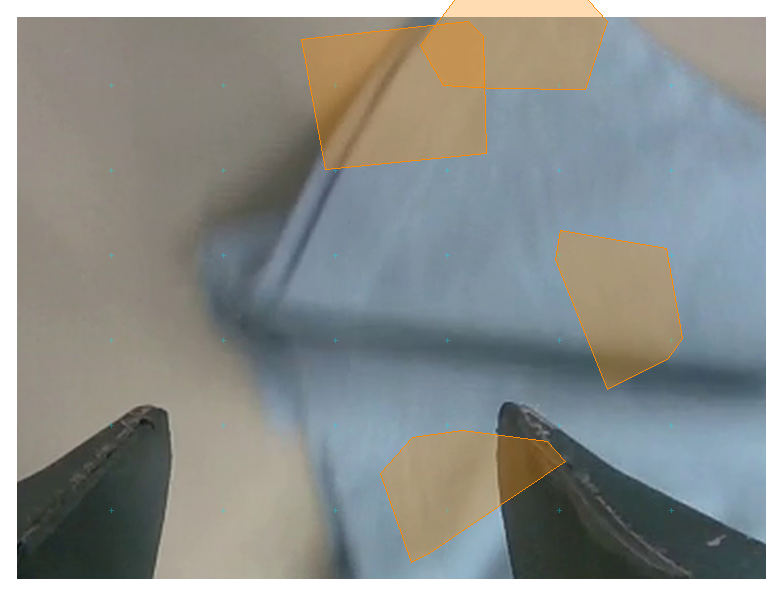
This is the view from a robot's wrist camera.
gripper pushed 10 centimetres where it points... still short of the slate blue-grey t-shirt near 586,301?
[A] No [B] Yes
[A] No
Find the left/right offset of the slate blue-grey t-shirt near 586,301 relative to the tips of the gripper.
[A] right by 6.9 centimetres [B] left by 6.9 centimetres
[A] right by 6.9 centimetres
